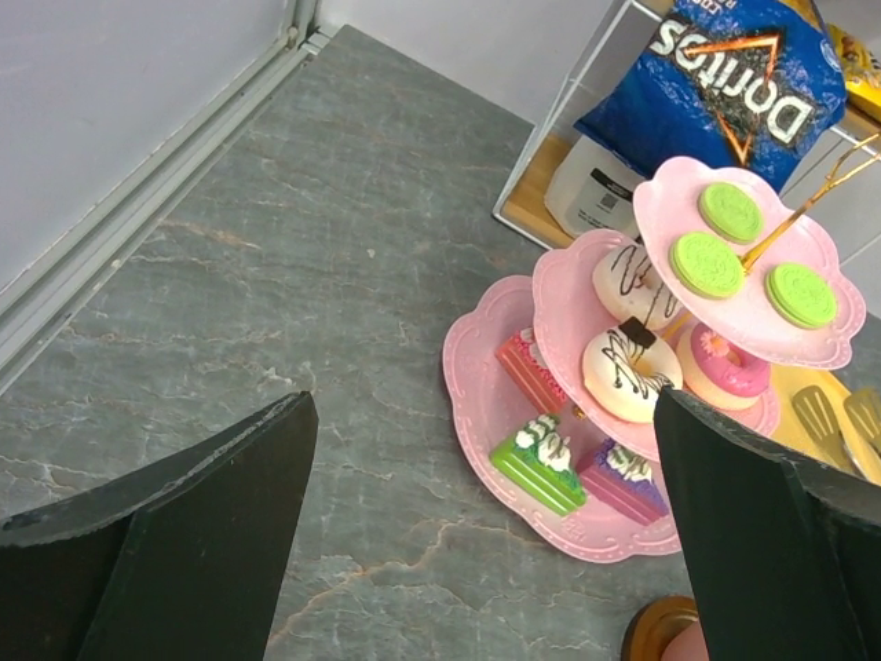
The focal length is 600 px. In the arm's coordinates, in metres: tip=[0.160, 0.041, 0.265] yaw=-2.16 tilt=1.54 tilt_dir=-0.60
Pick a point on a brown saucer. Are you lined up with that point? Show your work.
Brown saucer: pixel (666, 616)
Where the gripper would land if lowered vertically: (298, 622)
Offset right in the picture ≈ 0.255 m
Offset up in the picture ≈ 0.023 m
Picture right, in the arm's axes = (cos(yaw), sin(yaw)) = (cos(-2.16), sin(-2.16)) = (-0.556, -0.831)
Picture up, in the arm's axes = (-sin(yaw), cos(yaw)) = (0.831, -0.556)
Move = offset right × picture right + offset up × picture up = 0.255 × (-0.556, -0.831) + 0.023 × (0.831, -0.556) = (-0.123, -0.225) m
Target = tip + move = (0.160, 0.041) + (-0.123, -0.225) = (0.037, -0.184) m
Distance to move = √((-0.123)² + (-0.225)²) = 0.256 m
Lined up (within 0.02 m)? 0.256 ≥ 0.02, so no
